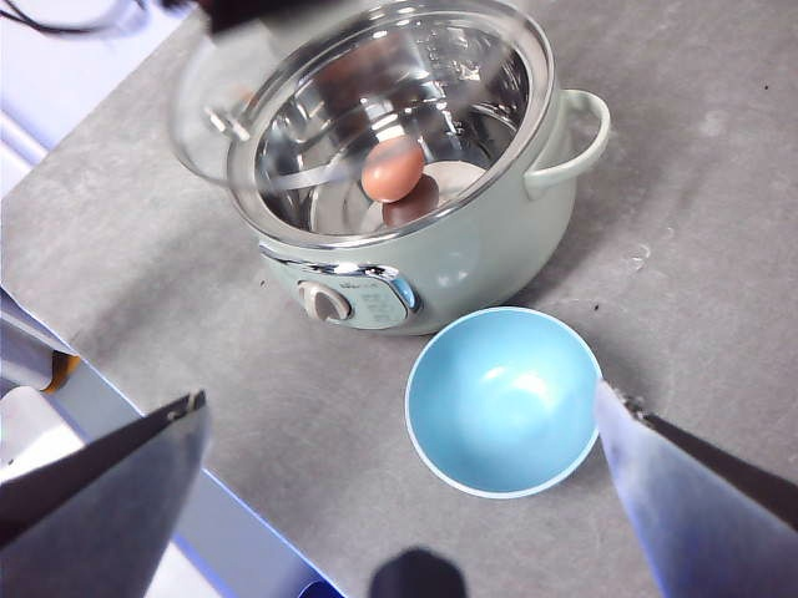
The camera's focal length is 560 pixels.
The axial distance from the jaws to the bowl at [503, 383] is 22.8 centimeters.
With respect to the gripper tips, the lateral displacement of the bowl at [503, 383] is 6.6 centimeters to the right.
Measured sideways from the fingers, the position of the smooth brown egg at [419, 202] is 0.9 centimeters to the right.
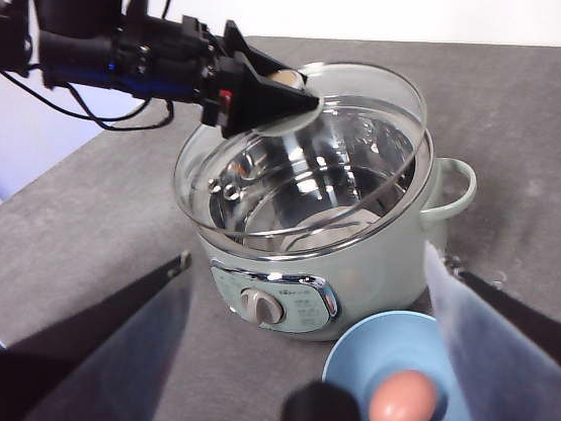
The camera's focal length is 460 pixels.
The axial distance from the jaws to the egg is 14.7 centimeters.
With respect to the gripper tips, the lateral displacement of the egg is 7.0 centimeters to the right.
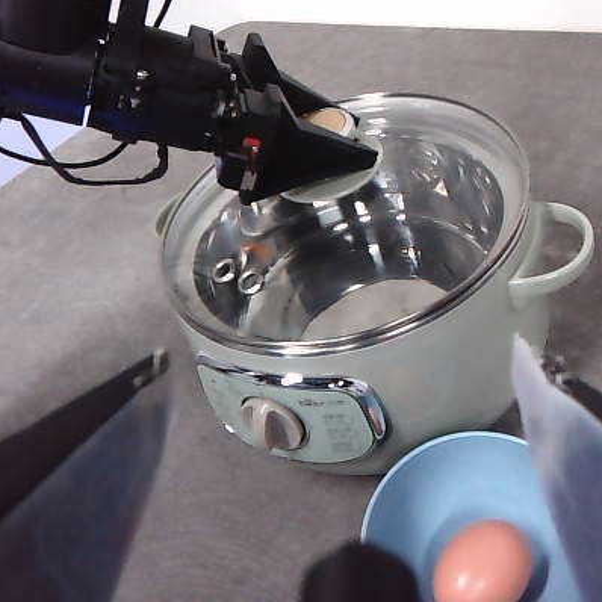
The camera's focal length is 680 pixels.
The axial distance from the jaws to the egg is 14.7 centimeters.
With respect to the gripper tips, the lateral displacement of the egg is 6.8 centimeters to the right.
